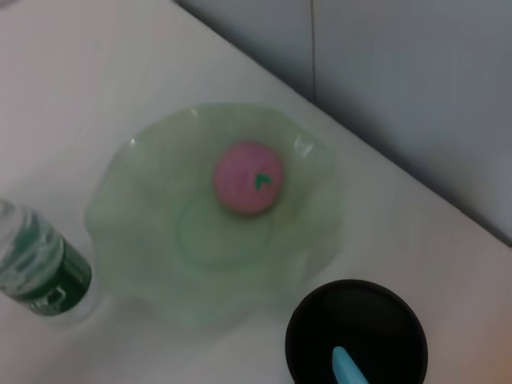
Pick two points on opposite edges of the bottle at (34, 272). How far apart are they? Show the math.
Actual span ≈ 5.9 cm
Endpoints: (16, 301), (59, 234)
Span in the image = √((59 − 16)² + (301 − 234)²) = 80 px
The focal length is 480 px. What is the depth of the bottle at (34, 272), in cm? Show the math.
Distance = focal length × actual span ÷ span in the image = 480 × 5.9 ÷ 80 = 35.4 cm
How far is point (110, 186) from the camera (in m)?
0.434
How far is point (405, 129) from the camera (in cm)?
45.7
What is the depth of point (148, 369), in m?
0.395
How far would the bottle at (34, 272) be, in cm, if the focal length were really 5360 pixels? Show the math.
Distance = focal length × actual span ÷ span in the image = 5360 × 5.9 ÷ 80 = 395.3 cm
